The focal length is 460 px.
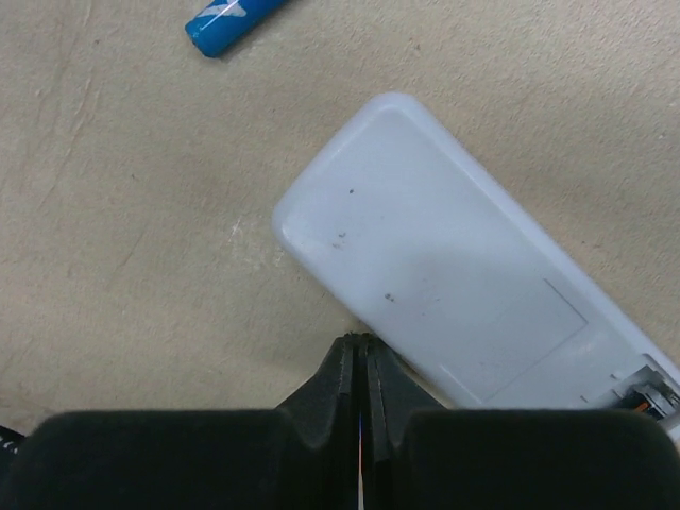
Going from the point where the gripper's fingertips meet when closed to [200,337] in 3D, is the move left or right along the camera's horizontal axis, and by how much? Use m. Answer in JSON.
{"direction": "left", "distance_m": 0.056}

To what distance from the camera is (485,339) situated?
0.414 ft

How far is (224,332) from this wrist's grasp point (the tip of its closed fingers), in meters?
0.05

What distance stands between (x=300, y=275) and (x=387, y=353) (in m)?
0.04

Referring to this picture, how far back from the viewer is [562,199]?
0.13 meters

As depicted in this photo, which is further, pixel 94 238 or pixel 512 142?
pixel 94 238

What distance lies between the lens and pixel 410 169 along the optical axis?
4.66 inches

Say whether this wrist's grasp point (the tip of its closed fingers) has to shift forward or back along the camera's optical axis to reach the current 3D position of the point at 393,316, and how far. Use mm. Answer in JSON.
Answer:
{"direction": "back", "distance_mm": 19}

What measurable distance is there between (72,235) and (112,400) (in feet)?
0.21

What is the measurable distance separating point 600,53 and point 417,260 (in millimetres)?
72

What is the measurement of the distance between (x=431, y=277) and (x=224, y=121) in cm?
7.6

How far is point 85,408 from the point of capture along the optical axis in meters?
0.18

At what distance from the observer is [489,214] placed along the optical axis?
118 millimetres

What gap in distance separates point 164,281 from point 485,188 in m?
0.11

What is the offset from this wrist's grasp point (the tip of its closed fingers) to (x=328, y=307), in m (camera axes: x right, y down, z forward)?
(-0.011, -0.011, 0.004)

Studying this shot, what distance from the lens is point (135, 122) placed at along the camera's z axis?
0.476ft

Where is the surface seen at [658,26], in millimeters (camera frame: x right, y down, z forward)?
(81, -58, 112)

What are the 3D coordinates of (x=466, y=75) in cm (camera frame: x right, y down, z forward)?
(3.5, -4.9, 12.4)

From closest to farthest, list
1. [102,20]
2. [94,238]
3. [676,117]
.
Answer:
1. [676,117]
2. [102,20]
3. [94,238]

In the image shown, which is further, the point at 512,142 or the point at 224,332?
the point at 224,332

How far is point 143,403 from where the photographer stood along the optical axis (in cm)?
17.7

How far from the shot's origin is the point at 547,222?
0.13 meters

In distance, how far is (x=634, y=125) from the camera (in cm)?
11.9

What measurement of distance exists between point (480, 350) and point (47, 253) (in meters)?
0.15

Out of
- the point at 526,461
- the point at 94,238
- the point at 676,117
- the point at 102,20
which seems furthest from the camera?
the point at 94,238

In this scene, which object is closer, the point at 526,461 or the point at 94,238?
the point at 526,461

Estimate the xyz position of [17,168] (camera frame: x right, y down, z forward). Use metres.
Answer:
(-0.106, -0.028, 0.157)
